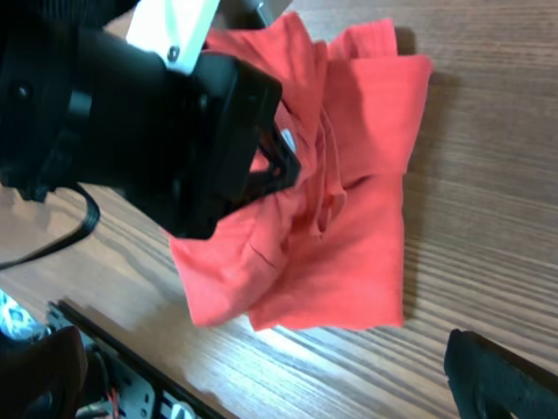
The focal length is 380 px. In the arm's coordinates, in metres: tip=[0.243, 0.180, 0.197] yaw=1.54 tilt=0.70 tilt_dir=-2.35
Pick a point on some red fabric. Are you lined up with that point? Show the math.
Red fabric: at (298, 263)
Where the gripper would land, going straight down: (425, 264)
Gap right in the picture ≈ -0.093 m
Gap up in the picture ≈ -0.004 m
Picture right, in the arm's axes = (cos(yaw), sin(yaw)) = (cos(1.54), sin(1.54)) = (0.031, 1.000)
Picture up, in the arm's axes = (-sin(yaw), cos(yaw)) = (-1.000, 0.031)
Move = gap right * picture right + gap up * picture up = -0.093 * (0.031, 1.000) + (-0.004) * (-1.000, 0.031) = (0.001, -0.093) m
Goal = tip + move = (0.243, 0.180) + (0.001, -0.093) = (0.244, 0.087) m
Length of the move = sqrt(0.001^2 + (-0.093)^2) = 0.093 m
Lined up (within 0.02 m)? 0.093 >= 0.02, so no
